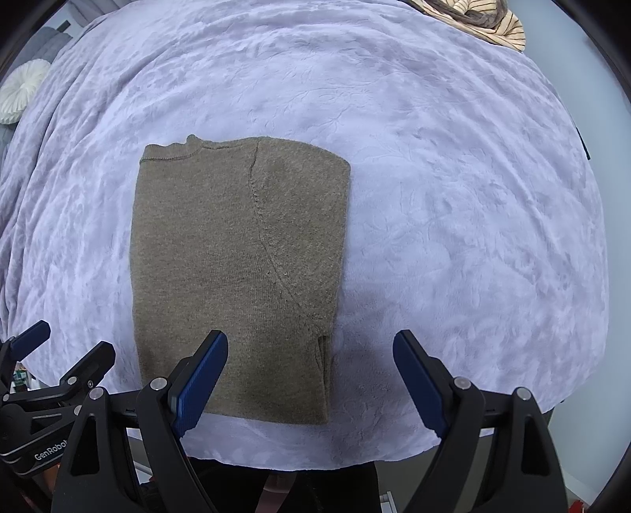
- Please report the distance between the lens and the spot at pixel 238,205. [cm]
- About 18 cm.
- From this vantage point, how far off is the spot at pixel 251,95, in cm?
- About 23 cm.
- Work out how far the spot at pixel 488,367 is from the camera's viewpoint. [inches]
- About 7 in.
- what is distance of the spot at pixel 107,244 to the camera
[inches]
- About 9 in.
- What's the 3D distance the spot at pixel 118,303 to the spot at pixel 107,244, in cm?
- About 8 cm.
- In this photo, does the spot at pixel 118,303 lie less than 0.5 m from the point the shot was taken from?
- Yes.
